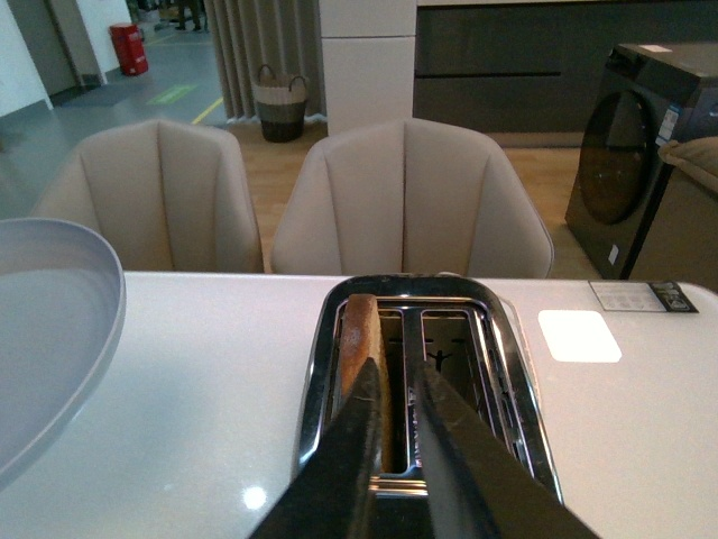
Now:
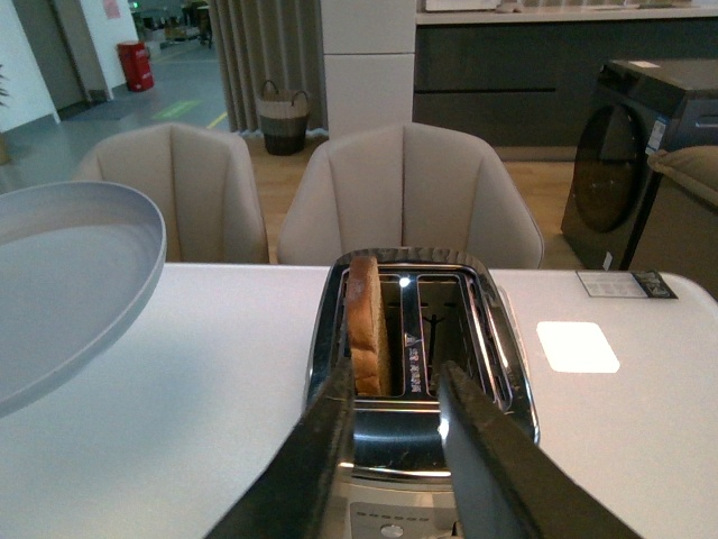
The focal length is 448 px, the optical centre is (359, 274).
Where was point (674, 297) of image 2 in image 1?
[695, 310]
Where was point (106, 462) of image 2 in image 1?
[84, 505]
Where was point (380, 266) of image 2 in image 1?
[381, 300]
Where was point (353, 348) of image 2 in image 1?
hidden
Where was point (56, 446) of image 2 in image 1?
[30, 487]
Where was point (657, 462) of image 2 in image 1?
[682, 505]
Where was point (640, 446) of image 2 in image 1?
[661, 486]
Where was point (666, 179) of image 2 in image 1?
[678, 171]
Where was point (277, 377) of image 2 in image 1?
[270, 405]
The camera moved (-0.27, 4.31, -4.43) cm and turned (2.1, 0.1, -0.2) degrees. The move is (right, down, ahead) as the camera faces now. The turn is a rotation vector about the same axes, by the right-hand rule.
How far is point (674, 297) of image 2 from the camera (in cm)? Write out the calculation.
Match in image 1: (695, 310)
Lens distortion: small
Corrected for the turn = (695, 310) rotated by (-2.1, -0.1, 0.2) degrees = (695, 328)
Shift in y = 328 − 297 = 31 px
Pixels from centre = 328 − 274 = 54 px
Depth = (focal length × move down − pixels from centre × move ahead) ÷ shift = (448 × 4.31 − 54 × (-4.43)) ÷ 31 = (1930.88 − (-239.22)) ÷ 31 = 2170.1 ÷ 31 = 70.0 cm
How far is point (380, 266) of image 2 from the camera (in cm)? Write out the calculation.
Match in image 1: (381, 300)
Lens distortion: small
Corrected for the turn = (381, 300) rotated by (-2.1, -0.1, 0.2) degrees = (380, 317)
Shift in y = 317 − 266 = 51 px
Pixels from centre = 317 − 274 = 43 px
Depth = (focal length × move down − pixels from centre × move ahead) ÷ shift = (448 × 4.31 − 43 × (-4.43)) ÷ 51 = (1930.88 − (-190.49)) ÷ 51 = 2121.37 ÷ 51 = 41.6 cm
